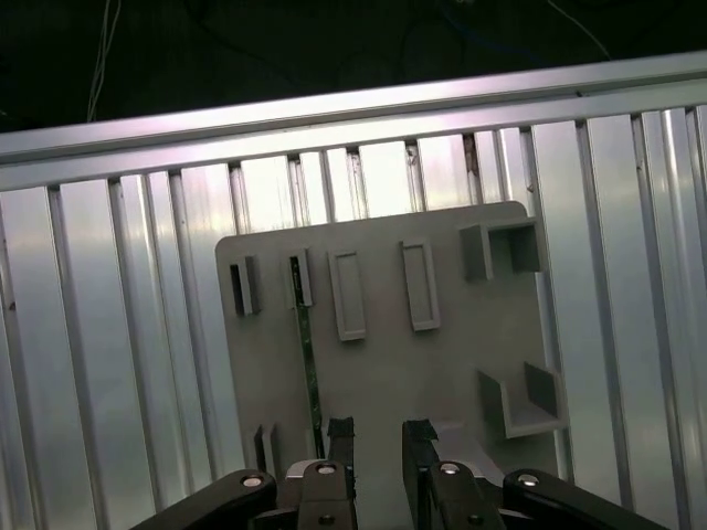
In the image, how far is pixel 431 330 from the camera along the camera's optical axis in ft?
0.946

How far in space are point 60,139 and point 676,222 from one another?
0.423m

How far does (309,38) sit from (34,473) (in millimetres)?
1107

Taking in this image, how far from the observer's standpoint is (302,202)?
0.295 meters

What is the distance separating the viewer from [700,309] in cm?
30.4

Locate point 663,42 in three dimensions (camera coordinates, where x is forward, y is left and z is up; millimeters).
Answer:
(1156, -830, 610)

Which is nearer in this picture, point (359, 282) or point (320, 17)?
point (359, 282)

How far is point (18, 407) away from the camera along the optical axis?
0.935ft

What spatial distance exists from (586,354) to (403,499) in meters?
0.159

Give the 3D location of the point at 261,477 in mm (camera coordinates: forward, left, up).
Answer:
(105, 22, -50)

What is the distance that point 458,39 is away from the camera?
1.126 metres

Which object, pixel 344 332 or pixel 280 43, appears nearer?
pixel 344 332

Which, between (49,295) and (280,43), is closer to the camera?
(49,295)

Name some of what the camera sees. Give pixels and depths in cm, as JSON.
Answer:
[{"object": "grey holder plate", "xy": [453, 366], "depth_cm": 28.9}, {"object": "ribbed metal table", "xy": [123, 366], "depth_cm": 28.8}]

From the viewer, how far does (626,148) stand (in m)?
0.301

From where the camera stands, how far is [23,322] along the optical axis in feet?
0.934

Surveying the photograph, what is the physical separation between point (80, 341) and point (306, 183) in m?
0.184

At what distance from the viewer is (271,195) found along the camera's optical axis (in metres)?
0.292
